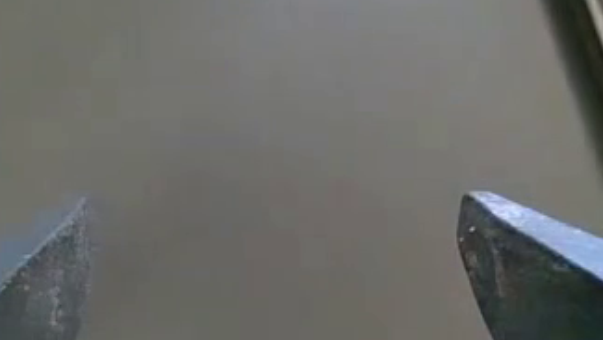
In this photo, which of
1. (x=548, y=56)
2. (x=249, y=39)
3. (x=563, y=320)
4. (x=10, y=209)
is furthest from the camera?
(x=548, y=56)

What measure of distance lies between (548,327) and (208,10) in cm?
27.6

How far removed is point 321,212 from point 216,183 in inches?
2.43

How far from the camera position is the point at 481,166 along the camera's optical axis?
0.377m

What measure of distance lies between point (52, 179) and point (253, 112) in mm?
111

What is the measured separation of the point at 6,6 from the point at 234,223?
0.163 meters

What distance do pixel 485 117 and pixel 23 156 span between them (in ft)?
0.878

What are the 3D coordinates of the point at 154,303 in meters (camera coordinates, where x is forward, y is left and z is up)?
(0.307, 0.075, -0.068)

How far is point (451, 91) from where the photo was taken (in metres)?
0.375

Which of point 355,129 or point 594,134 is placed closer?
point 355,129

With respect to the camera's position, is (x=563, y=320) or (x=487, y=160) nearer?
(x=563, y=320)

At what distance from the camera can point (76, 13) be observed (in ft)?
0.992

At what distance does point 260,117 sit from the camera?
0.333 metres

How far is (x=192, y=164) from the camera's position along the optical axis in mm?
318

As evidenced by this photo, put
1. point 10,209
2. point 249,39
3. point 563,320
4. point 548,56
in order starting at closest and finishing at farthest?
point 563,320, point 10,209, point 249,39, point 548,56

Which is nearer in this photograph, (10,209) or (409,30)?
(10,209)

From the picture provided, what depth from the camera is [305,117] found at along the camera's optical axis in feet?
1.121

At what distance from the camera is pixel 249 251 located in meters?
0.325

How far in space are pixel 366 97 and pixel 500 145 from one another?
0.301 ft

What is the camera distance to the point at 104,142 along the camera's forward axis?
30.3 cm

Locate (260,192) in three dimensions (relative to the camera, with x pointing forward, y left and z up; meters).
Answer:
(0.330, 0.023, -0.012)

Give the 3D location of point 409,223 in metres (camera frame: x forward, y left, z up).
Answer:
(0.358, -0.061, -0.030)

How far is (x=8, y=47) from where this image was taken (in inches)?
11.41
